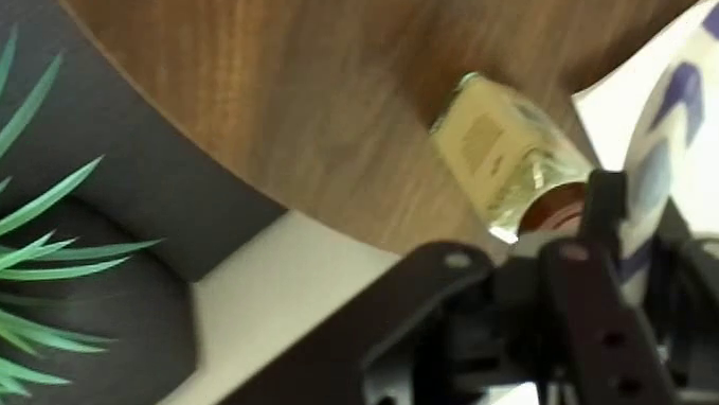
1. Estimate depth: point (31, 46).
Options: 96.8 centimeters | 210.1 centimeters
96.8 centimeters
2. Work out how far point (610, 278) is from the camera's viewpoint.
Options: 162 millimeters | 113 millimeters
113 millimeters
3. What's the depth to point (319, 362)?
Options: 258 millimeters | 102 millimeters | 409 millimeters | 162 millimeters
102 millimeters
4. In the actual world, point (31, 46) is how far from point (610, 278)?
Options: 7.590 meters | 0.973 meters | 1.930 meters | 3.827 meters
0.973 meters
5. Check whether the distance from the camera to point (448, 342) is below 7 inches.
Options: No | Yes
Yes
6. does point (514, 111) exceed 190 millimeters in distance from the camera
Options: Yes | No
Yes
